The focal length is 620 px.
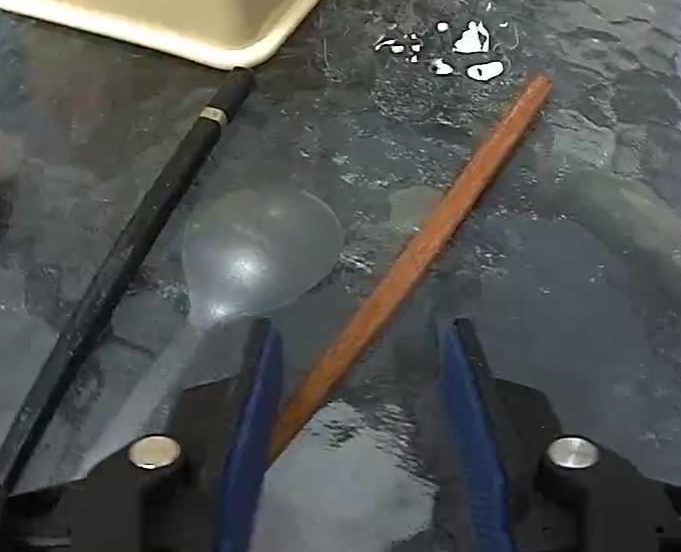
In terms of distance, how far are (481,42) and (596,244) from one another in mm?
83

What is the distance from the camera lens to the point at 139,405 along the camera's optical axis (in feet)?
0.43

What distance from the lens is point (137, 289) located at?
0.15 m

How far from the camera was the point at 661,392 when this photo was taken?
130mm

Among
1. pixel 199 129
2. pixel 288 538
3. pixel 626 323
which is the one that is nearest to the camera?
pixel 288 538

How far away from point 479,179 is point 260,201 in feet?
0.19

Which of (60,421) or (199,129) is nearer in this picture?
(60,421)

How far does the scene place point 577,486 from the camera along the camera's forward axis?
0.07 metres

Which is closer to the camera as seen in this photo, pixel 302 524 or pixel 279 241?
pixel 302 524

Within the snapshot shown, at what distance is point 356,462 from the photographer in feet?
0.41

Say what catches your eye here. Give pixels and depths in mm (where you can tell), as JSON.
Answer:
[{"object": "brown chopstick", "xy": [421, 253], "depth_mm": 148}, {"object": "black chopstick", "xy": [123, 257], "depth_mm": 147}, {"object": "clear plastic spoon", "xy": [250, 253]}]

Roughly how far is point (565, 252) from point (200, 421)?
0.339 ft

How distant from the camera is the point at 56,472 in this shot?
123mm

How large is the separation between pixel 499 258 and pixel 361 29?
9.6 cm

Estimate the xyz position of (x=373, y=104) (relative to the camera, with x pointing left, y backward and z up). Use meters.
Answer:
(-0.010, -0.176, 0.050)

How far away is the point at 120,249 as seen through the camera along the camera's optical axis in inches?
5.84

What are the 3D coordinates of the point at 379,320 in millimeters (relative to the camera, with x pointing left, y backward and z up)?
(-9, -142, -10)

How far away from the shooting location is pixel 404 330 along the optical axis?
141 mm
